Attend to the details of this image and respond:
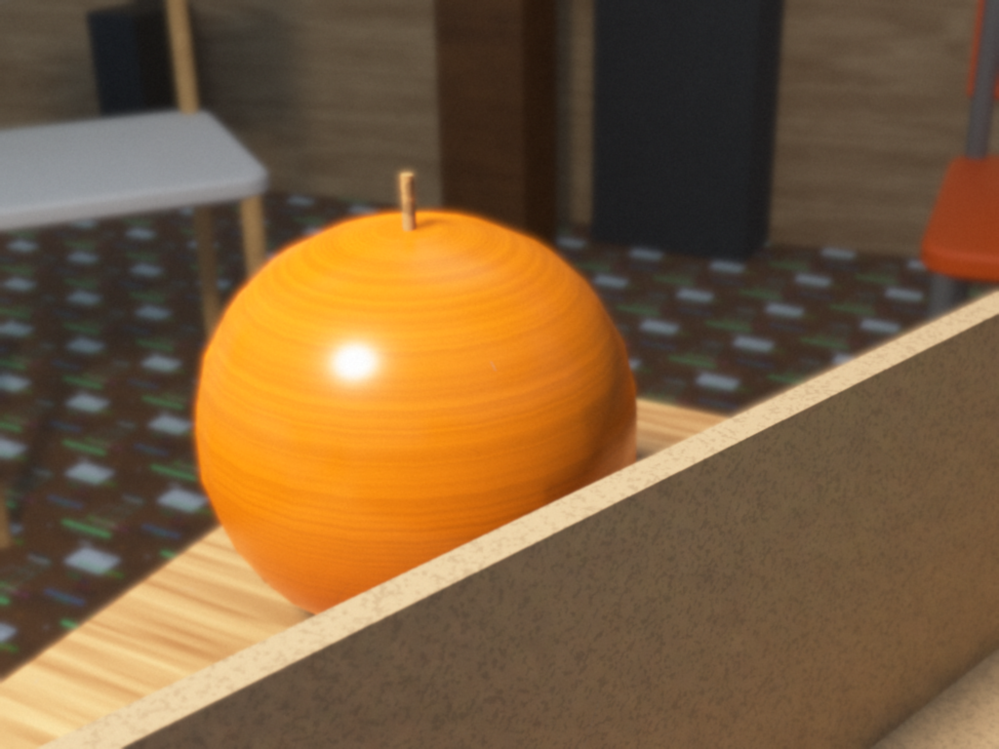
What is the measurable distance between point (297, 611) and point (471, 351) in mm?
79

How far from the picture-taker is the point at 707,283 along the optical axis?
2.651 metres

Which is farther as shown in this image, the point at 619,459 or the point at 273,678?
the point at 619,459

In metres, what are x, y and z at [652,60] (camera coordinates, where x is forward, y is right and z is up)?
(2.671, 0.303, 0.622)

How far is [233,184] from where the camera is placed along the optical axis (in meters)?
1.729

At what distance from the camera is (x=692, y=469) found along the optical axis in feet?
0.545

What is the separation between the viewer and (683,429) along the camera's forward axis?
0.340m

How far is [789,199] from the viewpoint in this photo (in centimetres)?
281.5

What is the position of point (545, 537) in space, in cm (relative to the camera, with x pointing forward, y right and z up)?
(15.1, 0.5, -1.8)

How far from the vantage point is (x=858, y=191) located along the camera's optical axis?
2756mm

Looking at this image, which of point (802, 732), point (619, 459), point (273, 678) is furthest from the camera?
point (619, 459)

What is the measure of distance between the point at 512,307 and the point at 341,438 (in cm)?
3.7

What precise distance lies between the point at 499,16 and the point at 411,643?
2482 millimetres

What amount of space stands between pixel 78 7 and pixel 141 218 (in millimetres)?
606

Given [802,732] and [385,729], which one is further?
[802,732]

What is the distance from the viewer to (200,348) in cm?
240.1

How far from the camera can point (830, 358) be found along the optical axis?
2309 mm

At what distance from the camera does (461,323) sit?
8.81 inches

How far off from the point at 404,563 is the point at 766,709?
2.51 inches

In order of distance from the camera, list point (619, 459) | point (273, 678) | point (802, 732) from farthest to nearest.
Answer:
point (619, 459)
point (802, 732)
point (273, 678)

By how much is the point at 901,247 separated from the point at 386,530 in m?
2.697

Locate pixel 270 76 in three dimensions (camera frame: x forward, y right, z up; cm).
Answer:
(316.5, -53.7, 70.0)

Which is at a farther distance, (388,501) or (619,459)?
(619,459)
